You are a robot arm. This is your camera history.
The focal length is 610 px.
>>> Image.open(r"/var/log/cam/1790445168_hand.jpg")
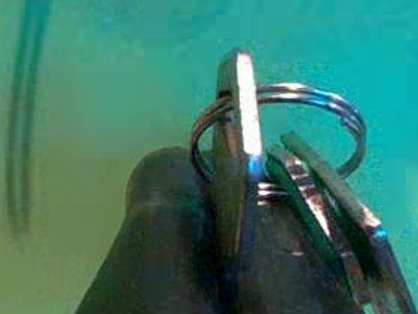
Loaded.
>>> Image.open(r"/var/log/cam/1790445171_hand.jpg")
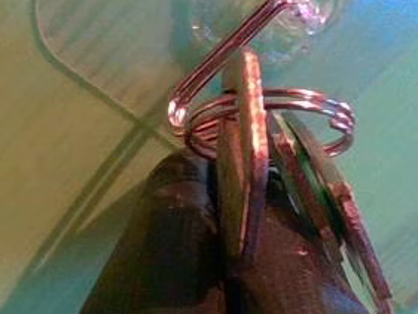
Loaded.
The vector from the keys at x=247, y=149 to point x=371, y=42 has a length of 2.0 inches.
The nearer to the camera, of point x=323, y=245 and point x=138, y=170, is point x=323, y=245.
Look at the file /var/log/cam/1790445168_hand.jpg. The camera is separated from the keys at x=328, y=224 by 3.2 inches.
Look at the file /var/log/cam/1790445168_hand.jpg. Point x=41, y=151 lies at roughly 5.3 inches from the camera.
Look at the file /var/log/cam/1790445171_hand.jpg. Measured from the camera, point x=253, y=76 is 3.3 inches away.
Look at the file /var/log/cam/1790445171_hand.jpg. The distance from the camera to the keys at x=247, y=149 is 2.9 inches.
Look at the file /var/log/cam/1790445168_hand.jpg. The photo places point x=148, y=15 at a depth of 4.8 inches.
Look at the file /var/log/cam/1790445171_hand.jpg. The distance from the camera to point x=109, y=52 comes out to 3.8 inches.
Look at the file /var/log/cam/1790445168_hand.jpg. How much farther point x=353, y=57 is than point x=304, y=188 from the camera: 1.5 inches.
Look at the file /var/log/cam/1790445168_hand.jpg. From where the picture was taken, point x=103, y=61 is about 5.0 inches away.
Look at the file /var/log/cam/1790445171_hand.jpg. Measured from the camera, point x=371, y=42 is 4.5 inches away.
